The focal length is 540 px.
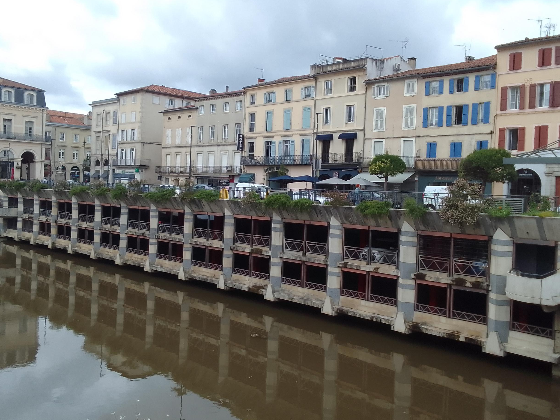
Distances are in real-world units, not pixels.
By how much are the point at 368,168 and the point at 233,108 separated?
77.8 ft

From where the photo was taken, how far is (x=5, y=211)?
197 ft

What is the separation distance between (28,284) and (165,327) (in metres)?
16.5

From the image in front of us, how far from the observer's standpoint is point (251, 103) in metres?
56.1

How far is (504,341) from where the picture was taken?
23160 mm

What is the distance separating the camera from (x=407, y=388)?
22176mm

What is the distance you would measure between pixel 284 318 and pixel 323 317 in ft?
7.41

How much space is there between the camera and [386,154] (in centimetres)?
3523

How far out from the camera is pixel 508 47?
36.5 meters

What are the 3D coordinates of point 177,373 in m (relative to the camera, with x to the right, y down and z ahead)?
(-4.49, 7.11, 23.56)

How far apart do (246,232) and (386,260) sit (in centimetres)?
1305

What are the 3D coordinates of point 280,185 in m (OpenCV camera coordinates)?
(0.07, -2.37, 51.53)

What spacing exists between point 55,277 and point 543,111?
37.8 m

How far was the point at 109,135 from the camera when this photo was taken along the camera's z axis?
7451 centimetres

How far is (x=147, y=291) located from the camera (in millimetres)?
37711

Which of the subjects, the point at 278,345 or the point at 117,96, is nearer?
the point at 278,345

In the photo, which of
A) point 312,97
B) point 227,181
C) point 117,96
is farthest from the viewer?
point 117,96

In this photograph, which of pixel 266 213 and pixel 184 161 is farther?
pixel 184 161

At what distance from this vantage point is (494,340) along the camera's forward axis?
76.3ft

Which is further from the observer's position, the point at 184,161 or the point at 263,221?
the point at 184,161

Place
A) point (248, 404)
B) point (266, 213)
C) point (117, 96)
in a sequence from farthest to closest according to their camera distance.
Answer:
point (117, 96), point (266, 213), point (248, 404)

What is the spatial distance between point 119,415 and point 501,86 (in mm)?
31874

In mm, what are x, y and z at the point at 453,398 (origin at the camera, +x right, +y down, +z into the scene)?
(6720, 7313, 21137)
